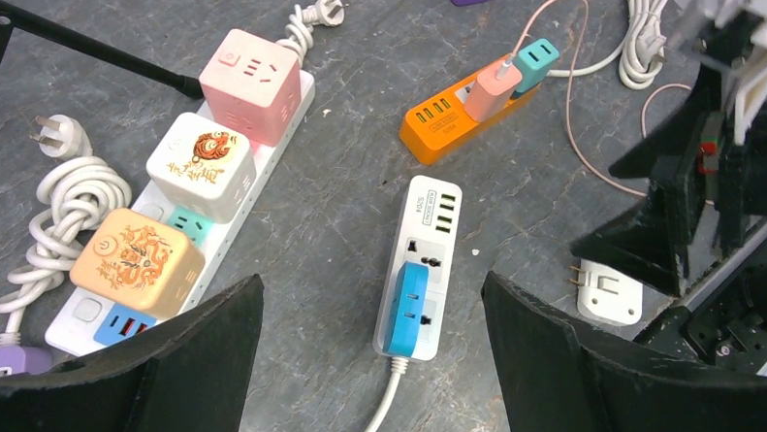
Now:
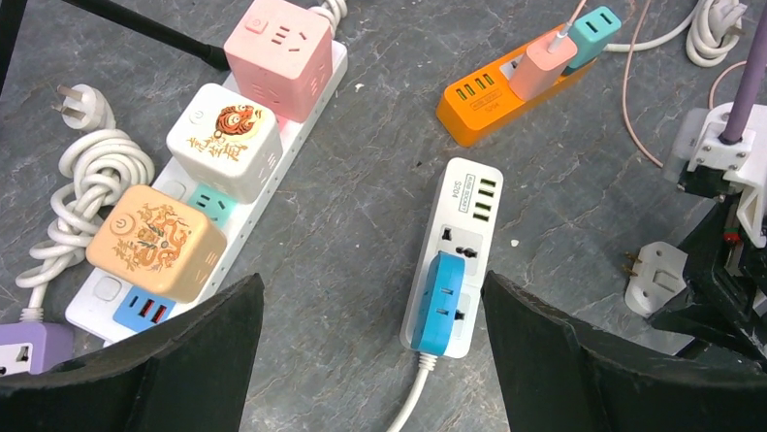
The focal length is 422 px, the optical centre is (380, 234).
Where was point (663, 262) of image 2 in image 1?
[605, 267]
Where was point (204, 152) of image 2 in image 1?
[182, 176]
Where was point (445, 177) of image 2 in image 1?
[409, 193]
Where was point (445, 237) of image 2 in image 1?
[411, 248]
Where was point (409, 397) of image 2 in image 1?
[383, 400]
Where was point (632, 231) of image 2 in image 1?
[580, 237]
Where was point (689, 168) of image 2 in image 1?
moved
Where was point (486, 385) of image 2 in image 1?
[454, 386]
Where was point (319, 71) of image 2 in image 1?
[289, 99]
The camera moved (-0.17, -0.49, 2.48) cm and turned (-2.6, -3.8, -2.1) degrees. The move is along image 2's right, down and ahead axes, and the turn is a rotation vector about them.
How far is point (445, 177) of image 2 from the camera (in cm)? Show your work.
In image 1: (409, 193)
Lens distortion: small
Corrected for the turn = (409, 193) rotated by (2.6, 3.8, 2.1) degrees = (439, 175)
Disparity in x = 439 − 445 = -6 px, too small to triangulate
Depth by eye ≈ 34.3 cm
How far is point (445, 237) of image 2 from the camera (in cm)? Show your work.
In image 1: (411, 248)
Lens distortion: small
Corrected for the turn = (411, 248) rotated by (2.6, 3.8, 2.1) degrees = (439, 231)
Disparity in x = 439 − 445 = -6 px, too small to triangulate
Depth by eye ≈ 33.0 cm
